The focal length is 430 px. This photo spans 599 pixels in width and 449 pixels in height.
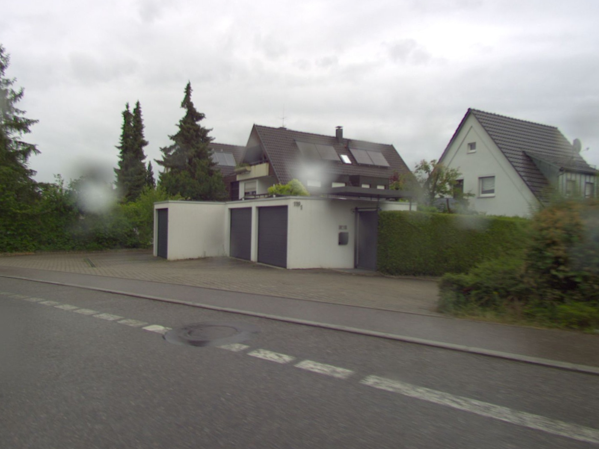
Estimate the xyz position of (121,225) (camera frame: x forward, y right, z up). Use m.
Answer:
(23.02, -9.93, -0.07)

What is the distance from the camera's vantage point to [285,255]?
585 inches

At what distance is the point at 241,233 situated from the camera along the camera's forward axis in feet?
59.7

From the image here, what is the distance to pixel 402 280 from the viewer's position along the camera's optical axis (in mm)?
13707

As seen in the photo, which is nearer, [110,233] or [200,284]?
[200,284]

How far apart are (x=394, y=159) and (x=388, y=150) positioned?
1.44 meters

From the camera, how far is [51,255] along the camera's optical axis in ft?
66.3

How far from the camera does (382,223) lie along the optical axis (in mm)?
14557

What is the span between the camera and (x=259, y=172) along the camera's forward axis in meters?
35.3

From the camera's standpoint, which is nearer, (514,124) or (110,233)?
(110,233)

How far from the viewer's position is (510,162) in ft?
81.2

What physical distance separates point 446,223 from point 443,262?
1.31 metres

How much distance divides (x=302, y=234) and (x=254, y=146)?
23278 mm

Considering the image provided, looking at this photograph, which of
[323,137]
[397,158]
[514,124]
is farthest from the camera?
[397,158]

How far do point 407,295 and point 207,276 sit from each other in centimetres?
507

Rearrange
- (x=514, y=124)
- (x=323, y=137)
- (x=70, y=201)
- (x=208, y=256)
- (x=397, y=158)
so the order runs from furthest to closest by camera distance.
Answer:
(x=397, y=158) → (x=323, y=137) → (x=514, y=124) → (x=70, y=201) → (x=208, y=256)

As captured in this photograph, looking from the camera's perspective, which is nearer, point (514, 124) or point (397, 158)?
point (514, 124)

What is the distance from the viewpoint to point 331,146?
131 feet

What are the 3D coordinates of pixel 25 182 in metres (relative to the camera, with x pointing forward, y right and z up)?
(22.34, -15.10, 2.27)

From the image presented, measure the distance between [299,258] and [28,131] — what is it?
1827 centimetres

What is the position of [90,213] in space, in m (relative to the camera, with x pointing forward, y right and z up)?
(22.18, -11.26, 0.57)

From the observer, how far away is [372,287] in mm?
10577

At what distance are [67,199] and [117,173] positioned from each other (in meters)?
21.4
